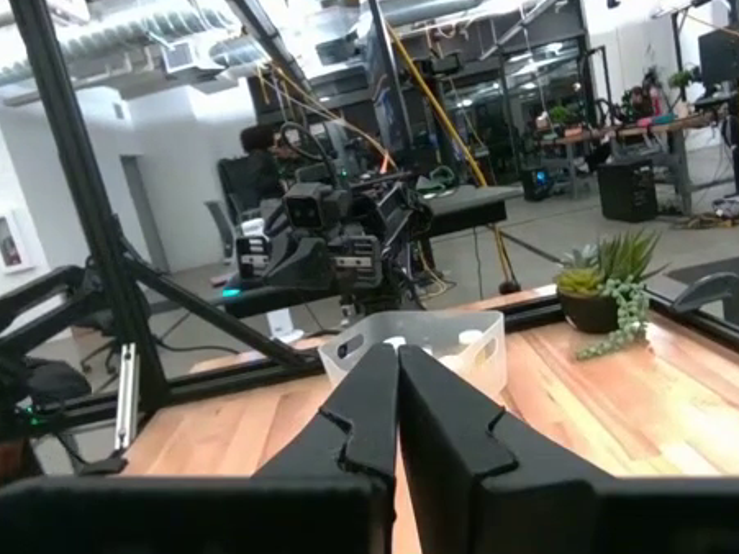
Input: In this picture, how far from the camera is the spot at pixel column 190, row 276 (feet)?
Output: 17 feet
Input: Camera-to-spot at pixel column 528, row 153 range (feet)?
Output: 18 feet
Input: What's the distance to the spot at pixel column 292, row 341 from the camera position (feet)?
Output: 3 feet
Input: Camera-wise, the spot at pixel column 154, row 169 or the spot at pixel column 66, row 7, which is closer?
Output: the spot at pixel column 66, row 7
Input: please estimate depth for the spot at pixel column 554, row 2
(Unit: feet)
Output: 17 feet
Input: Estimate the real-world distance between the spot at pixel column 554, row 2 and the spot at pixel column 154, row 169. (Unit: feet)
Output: 14 feet
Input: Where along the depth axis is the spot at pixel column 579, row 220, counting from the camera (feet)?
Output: 15 feet
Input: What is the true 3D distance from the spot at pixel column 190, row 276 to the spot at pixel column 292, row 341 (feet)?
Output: 15 feet
